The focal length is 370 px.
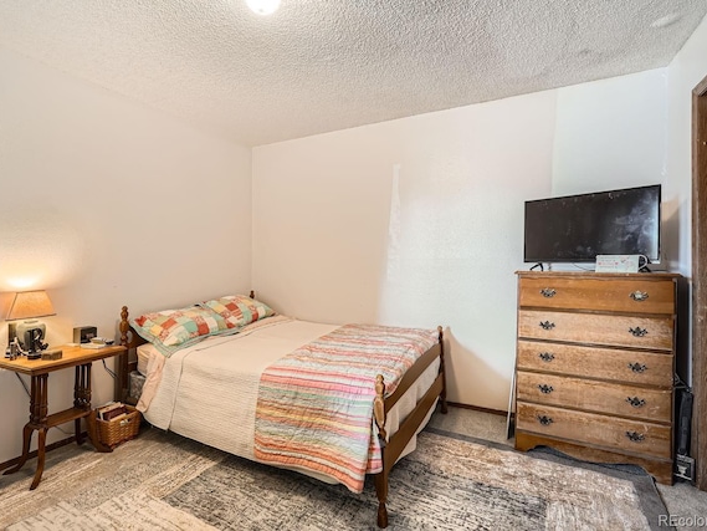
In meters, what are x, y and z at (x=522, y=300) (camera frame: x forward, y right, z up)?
(2.40, 1.08, -0.22)

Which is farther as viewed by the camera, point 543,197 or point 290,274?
point 290,274

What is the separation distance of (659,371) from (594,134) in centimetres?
165

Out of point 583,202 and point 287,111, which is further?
point 287,111

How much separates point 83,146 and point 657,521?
3.99m

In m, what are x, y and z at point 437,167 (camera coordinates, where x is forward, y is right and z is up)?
(3.19, 0.72, 0.85)

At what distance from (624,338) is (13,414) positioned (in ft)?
12.1

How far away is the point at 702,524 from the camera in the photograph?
69.5 inches

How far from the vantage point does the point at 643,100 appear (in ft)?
8.47

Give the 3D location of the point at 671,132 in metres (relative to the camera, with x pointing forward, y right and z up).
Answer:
(2.46, 2.06, 0.86)

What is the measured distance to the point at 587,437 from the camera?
224 centimetres

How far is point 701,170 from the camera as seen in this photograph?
2.02 m

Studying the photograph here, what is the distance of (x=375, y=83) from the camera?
2.66 metres

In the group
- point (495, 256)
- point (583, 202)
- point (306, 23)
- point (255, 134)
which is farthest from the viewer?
point (255, 134)

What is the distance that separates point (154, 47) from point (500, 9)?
6.39 feet

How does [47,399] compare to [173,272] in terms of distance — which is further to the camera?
[173,272]

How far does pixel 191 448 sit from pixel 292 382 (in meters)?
1.02

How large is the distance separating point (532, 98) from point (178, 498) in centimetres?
353

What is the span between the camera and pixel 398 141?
10.9 feet

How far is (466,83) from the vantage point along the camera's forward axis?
2.67m

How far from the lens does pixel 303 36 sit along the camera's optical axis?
2072mm

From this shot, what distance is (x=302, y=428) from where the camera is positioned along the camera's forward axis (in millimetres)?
1947

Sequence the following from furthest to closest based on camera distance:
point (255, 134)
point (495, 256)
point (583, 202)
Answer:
point (255, 134) > point (495, 256) > point (583, 202)
